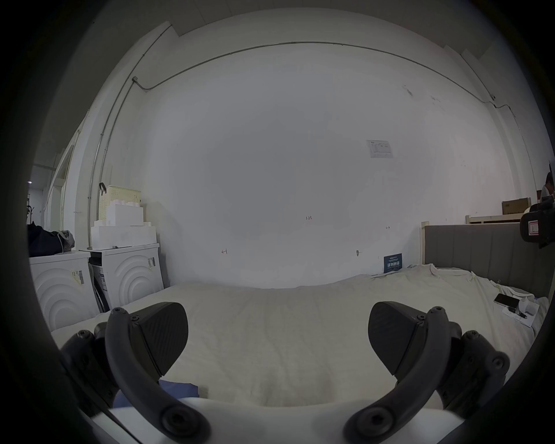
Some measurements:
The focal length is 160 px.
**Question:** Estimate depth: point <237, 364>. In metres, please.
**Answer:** Approximately 0.357m

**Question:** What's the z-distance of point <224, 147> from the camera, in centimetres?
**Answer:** Approximately 121.8cm

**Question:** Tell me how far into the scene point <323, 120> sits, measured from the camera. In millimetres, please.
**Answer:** Approximately 1141mm

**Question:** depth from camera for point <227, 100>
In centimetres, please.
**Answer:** Approximately 123.8cm

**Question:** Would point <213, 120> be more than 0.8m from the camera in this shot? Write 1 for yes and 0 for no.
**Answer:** 1

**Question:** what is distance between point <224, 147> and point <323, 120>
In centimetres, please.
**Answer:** Approximately 84.6cm

